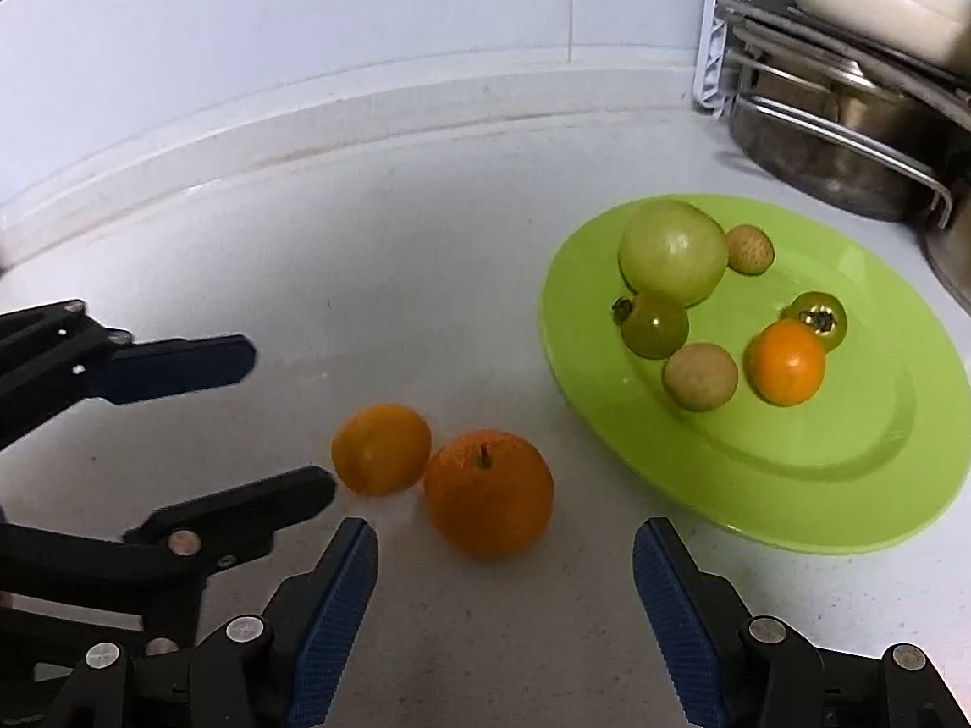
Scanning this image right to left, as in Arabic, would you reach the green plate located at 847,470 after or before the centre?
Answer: Before
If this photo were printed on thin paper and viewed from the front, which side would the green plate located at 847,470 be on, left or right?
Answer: Right
